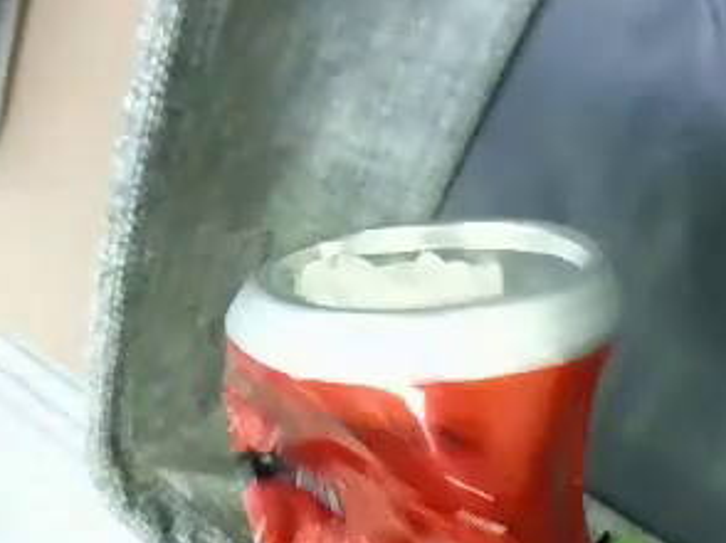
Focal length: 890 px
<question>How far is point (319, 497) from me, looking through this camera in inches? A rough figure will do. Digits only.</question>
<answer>4</answer>
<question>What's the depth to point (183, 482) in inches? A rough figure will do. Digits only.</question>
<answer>9</answer>
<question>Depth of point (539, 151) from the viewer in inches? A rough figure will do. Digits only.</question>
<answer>9</answer>
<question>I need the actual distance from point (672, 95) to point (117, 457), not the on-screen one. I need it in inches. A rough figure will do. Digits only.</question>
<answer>6</answer>
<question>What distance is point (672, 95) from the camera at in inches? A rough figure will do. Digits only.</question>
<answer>8</answer>
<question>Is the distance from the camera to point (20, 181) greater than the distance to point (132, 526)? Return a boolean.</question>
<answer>True</answer>
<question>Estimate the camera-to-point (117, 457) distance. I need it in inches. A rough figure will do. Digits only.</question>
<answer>9</answer>
